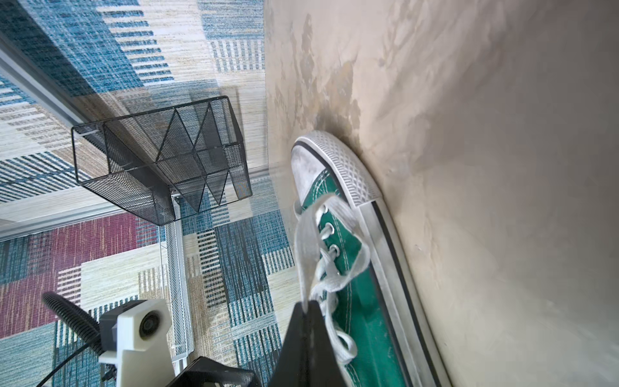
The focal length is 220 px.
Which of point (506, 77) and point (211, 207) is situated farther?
point (211, 207)

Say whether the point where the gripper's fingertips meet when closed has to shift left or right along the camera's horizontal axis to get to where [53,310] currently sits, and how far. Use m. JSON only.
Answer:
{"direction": "left", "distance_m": 0.246}

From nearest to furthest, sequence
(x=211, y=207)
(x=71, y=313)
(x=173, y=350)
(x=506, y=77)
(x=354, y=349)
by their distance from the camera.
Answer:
(x=506, y=77), (x=354, y=349), (x=71, y=313), (x=173, y=350), (x=211, y=207)

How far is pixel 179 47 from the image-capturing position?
0.412m

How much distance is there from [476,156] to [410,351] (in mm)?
112

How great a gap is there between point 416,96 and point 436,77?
0.013m

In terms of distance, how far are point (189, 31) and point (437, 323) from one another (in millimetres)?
521

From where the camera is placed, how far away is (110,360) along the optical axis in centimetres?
18.2

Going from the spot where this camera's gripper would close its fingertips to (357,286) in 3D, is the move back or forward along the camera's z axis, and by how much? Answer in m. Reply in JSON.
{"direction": "forward", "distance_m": 0.059}

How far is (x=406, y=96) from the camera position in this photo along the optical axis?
4.49 inches

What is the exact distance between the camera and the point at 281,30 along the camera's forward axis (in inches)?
11.24

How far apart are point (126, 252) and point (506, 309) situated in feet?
3.090

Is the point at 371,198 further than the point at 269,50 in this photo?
No

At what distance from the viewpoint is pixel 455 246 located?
107 mm

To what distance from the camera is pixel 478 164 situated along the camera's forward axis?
8.8 cm

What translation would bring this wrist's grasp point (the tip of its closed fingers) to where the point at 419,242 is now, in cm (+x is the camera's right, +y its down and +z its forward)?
(6.9, -2.2, 3.6)

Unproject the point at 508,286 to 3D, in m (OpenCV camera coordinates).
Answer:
(0.081, 0.036, 0.087)

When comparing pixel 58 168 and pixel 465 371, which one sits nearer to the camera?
pixel 465 371

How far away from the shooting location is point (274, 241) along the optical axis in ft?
2.674

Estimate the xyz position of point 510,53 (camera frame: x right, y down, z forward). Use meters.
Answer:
(0.066, -0.042, 0.070)

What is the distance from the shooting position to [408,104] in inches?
4.49

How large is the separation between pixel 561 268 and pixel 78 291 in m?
1.025

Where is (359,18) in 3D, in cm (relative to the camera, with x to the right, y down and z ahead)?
(3.3, -10.0, 13.4)

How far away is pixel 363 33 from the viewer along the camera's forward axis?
0.135 metres

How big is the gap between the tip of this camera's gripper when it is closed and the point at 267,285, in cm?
72.5

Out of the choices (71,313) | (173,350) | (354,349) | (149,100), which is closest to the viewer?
(354,349)

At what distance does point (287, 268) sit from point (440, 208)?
2.412 feet
